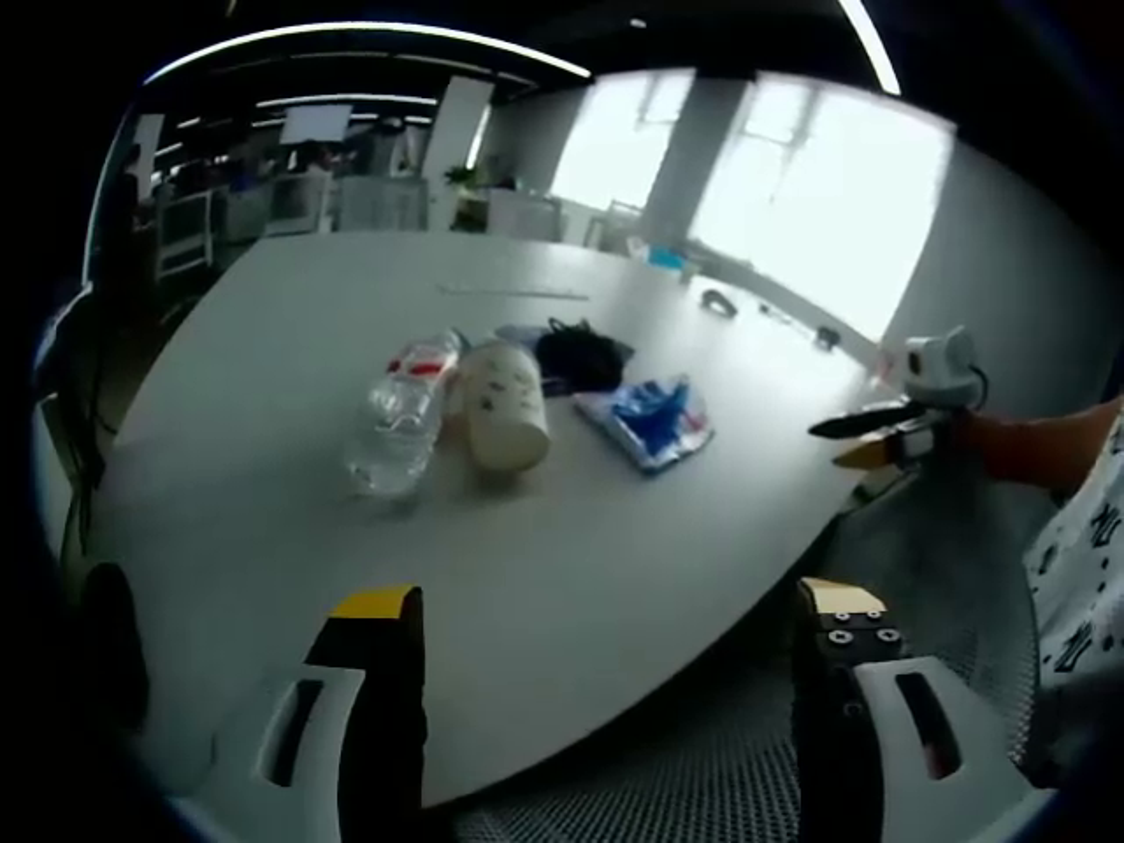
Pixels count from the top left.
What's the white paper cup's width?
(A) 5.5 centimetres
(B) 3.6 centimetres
(A)
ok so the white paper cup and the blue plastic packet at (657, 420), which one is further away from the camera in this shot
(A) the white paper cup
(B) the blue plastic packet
(B)
